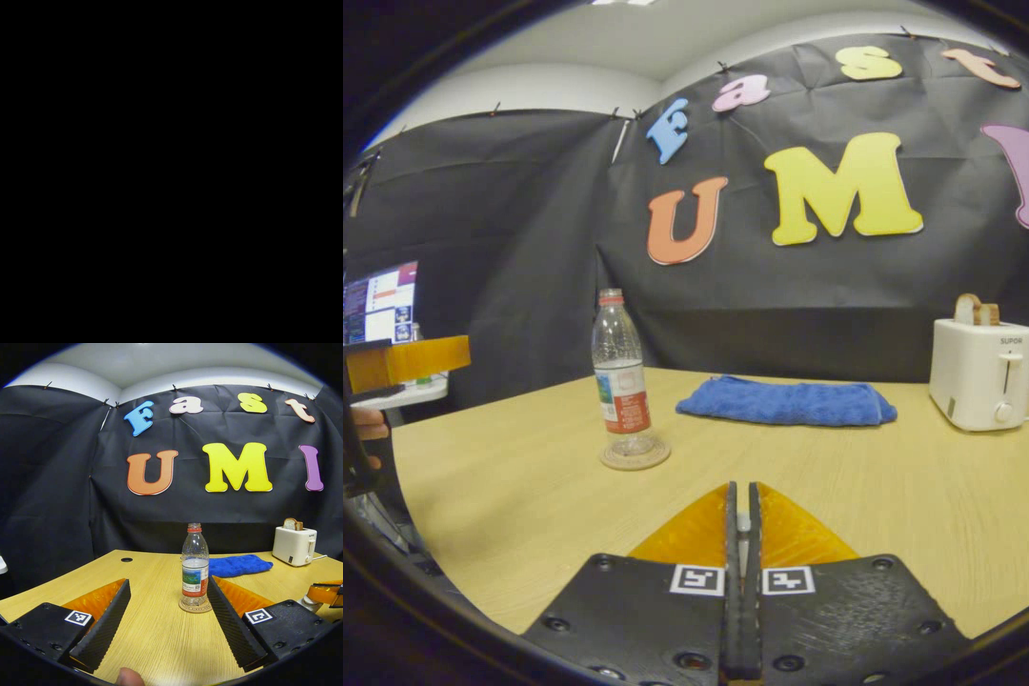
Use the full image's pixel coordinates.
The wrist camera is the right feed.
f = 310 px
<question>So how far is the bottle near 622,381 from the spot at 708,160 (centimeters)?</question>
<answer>Just about 84.5 centimeters.</answer>
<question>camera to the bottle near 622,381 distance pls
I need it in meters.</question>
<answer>Roughly 0.353 meters from the viewpoint.</answer>
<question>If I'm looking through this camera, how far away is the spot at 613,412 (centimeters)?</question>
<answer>I'd say 35.6 centimeters.</answer>
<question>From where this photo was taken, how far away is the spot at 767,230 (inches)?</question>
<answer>Roughly 26.4 inches from the viewpoint.</answer>
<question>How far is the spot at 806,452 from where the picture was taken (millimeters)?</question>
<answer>I'd estimate 318 millimeters.</answer>
